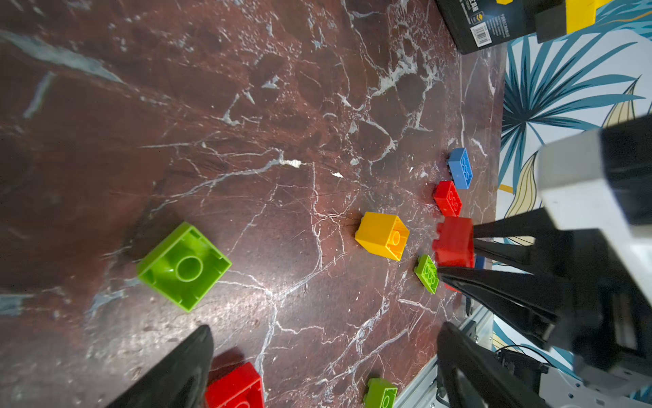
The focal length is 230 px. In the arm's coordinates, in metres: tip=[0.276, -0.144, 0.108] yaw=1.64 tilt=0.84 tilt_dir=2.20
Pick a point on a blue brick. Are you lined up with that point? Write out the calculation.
Blue brick: at (460, 172)
Where the gripper would land if lowered straight down: (236, 273)
Error right in the image ~ 0.377 m
Error up in the image ~ 0.081 m
Image right, in the arm's axes = (cos(yaw), sin(yaw)) = (cos(1.64), sin(1.64)) = (-0.069, 0.998)
Image up, in the arm's axes = (-sin(yaw), cos(yaw)) = (-0.998, -0.069)
Move = error right * image right + error up * image up = 0.377 * (-0.069, 0.998) + 0.081 * (-0.998, -0.069) = (-0.107, 0.371) m
Goal = tip + move = (0.276, -0.144) + (-0.107, 0.371) = (0.169, 0.227) m
Length of the move = sqrt((-0.107)**2 + 0.371**2) = 0.386 m
Lined up (within 0.02 m)? 0.386 >= 0.02, so no
